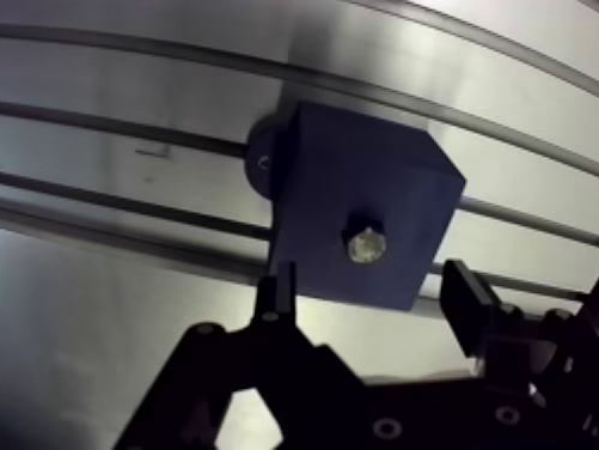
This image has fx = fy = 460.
please estimate depth for the bolt at [366, 243]
Don't use digits. nineteen centimetres
depth from camera for the point at [112, 139]
Don't use digits. twenty-five centimetres
How far away does the blue block at [360, 204] sit from the point where this was shot? Don't use digits. nineteen centimetres
what depth is the point at [24, 267] at
Don't use digits. twenty-eight centimetres
What's the camera depth reading for the point at [355, 128]? Don't use digits. twenty-one centimetres
